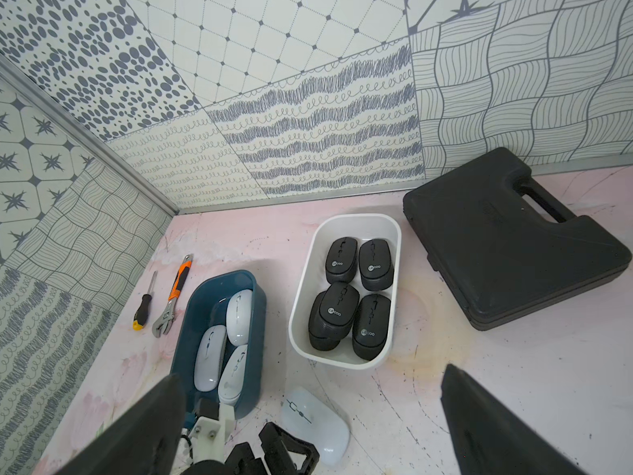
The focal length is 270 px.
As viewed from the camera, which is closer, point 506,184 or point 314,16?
point 314,16

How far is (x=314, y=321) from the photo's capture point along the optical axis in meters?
0.46

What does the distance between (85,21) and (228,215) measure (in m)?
0.46

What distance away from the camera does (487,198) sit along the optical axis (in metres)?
0.42

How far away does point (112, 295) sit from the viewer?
761 mm

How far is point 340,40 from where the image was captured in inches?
16.07

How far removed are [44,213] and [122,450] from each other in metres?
0.83

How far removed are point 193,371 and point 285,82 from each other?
53.1 centimetres

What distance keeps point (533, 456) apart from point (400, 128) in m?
0.52

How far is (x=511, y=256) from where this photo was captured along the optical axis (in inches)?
14.41

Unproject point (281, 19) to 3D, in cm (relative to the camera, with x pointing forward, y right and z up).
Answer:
(40.2, -5.3, 30.7)

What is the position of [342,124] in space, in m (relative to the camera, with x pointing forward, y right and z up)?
(0.524, 0.050, 0.205)

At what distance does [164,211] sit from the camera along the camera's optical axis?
912 mm

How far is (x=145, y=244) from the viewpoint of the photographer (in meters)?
0.85

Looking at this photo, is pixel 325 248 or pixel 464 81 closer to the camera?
pixel 464 81

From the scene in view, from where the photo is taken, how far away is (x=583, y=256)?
13.20 inches

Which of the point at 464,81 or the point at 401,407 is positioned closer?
the point at 401,407
